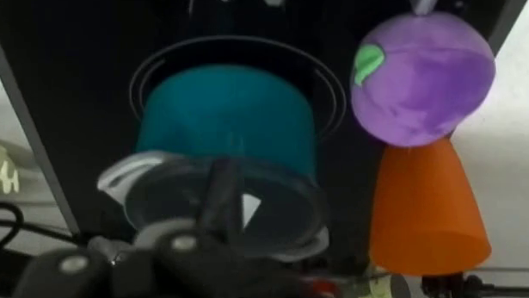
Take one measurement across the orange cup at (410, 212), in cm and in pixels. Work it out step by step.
Physical span ≈ 7.0 cm
Endpoints: (371, 219), (476, 201)
Span in pixels = √((476 − 371)² + (219 − 201)²) = 107 px
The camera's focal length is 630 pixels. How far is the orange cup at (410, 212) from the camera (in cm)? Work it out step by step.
Distance = focal length × physical span / span in pixels = 630 × 7.0 / 107 = 41.2 cm
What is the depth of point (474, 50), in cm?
30.3
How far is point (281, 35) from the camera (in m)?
0.36
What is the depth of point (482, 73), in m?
0.30
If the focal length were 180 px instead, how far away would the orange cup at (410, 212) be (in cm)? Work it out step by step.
Distance = focal length × physical span / span in pixels = 180 × 7.0 / 107 = 11.8 cm
